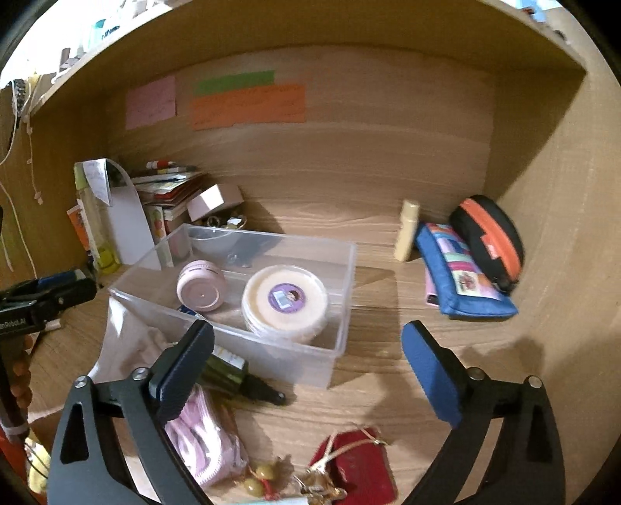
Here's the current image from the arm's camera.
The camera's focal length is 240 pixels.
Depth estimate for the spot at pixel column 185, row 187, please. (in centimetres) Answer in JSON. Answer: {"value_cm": 34.2}
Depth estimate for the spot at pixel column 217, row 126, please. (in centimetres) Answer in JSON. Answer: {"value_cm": 34.4}
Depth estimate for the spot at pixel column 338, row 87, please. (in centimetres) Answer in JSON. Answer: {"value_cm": 29.0}
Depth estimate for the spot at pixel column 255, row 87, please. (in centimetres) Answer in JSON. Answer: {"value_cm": 30.2}
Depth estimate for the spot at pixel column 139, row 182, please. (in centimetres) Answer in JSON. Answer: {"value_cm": 32.4}
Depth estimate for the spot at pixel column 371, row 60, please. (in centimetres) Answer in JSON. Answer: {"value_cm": 25.5}
